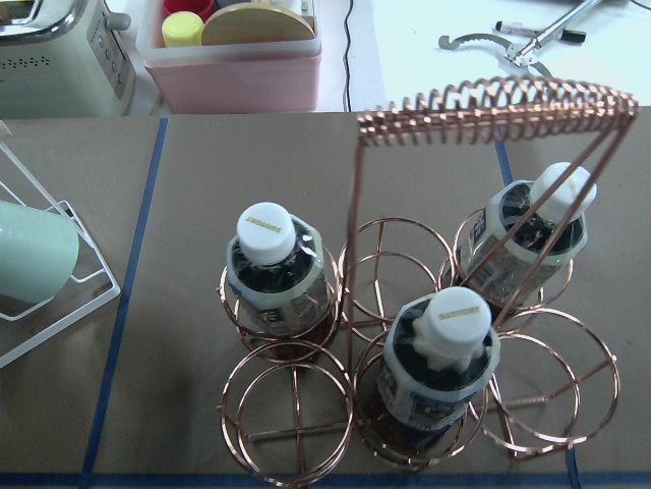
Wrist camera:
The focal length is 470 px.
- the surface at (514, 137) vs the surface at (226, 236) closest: The surface at (514, 137)
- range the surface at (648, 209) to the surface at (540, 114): 45.4 cm
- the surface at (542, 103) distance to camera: 14.8 cm
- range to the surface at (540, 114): 14.7 cm
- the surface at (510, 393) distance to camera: 41.6 cm
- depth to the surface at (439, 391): 25.3 cm
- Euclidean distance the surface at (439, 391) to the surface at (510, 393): 19.9 cm
